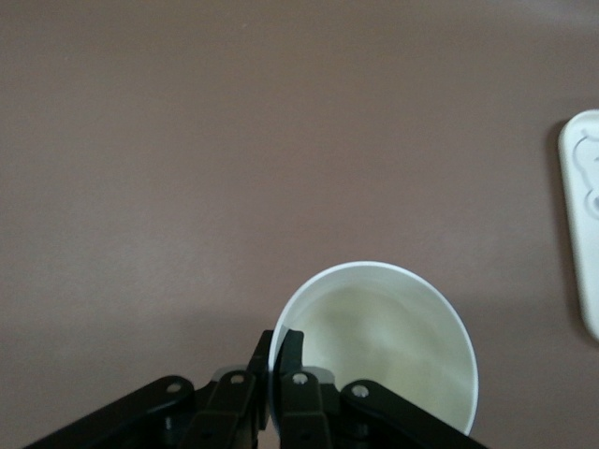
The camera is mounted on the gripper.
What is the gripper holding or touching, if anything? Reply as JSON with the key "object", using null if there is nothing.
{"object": "white cup"}

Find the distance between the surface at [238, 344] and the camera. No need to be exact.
approximately 31 cm

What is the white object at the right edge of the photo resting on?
It is resting on a plain brownish surface.

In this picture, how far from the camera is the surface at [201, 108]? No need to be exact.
approximately 34 cm

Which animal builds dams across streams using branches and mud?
Beavers build dams across streams using branches and mud.

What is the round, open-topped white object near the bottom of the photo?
It is a cup.

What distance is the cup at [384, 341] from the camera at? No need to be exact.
approximately 18 cm

